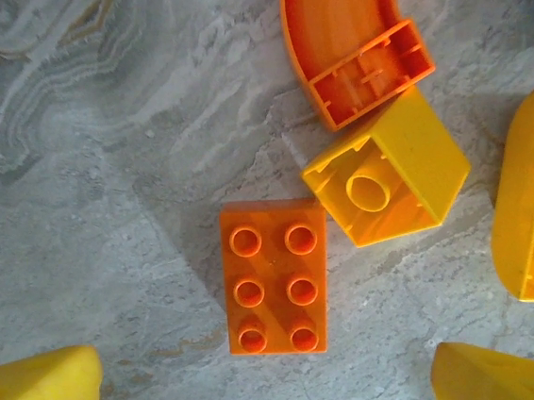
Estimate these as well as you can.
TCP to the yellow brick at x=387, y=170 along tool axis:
3.0 cm
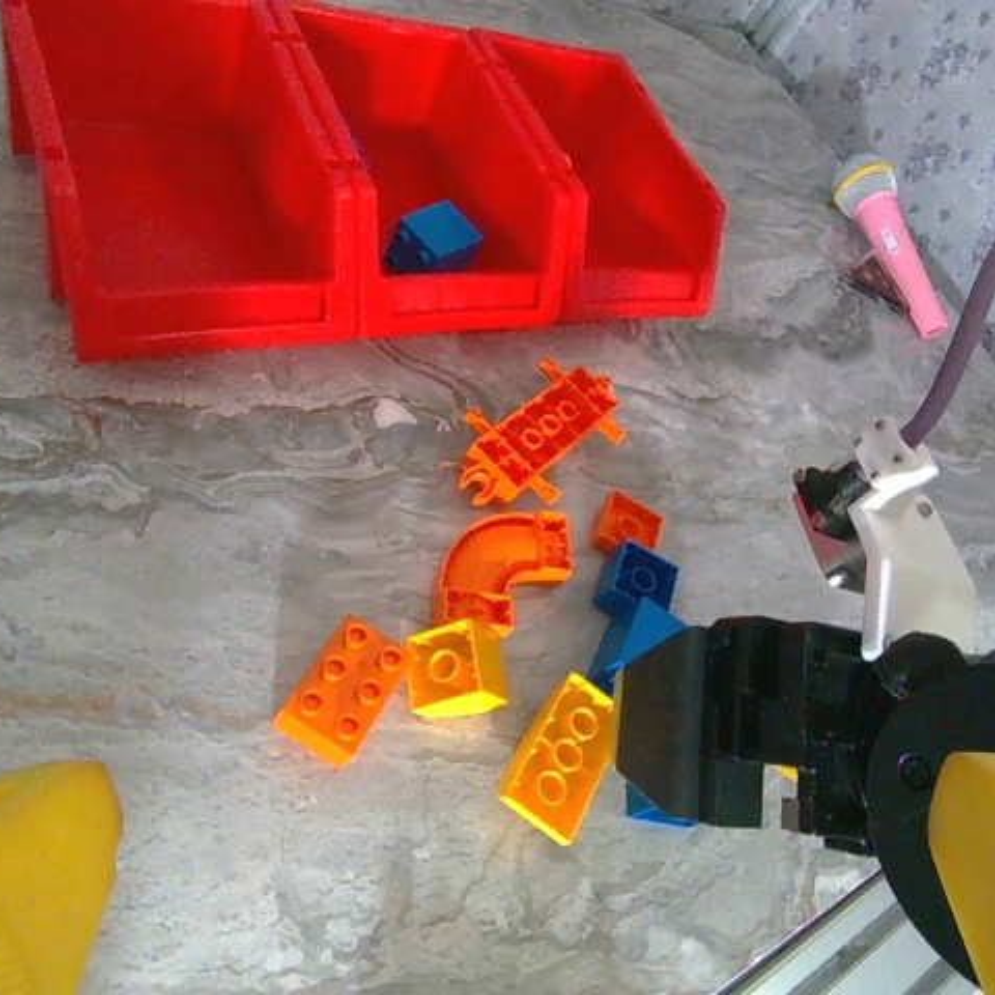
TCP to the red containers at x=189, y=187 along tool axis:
37.9 cm
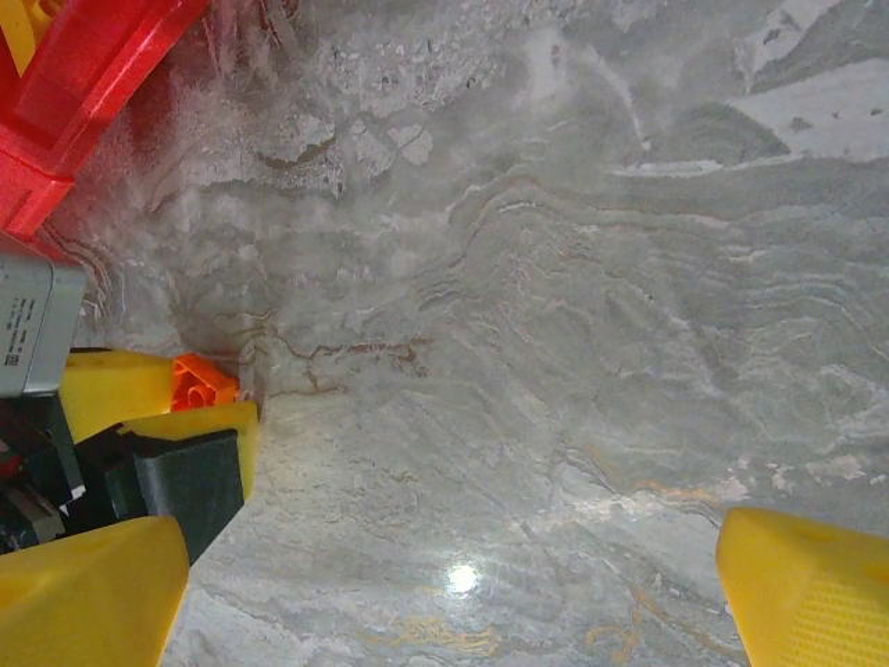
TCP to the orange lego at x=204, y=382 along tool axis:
13.6 cm
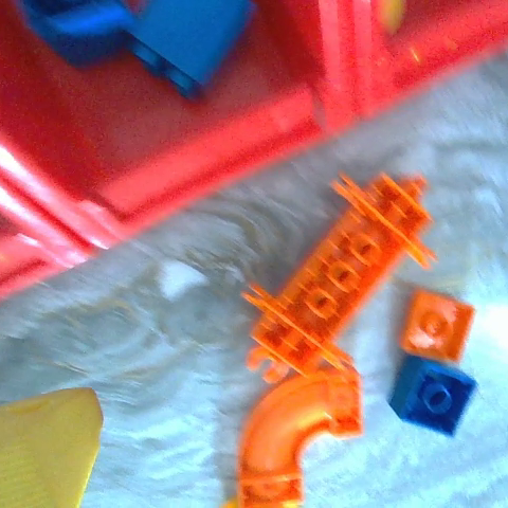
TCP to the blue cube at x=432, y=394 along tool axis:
8.7 cm
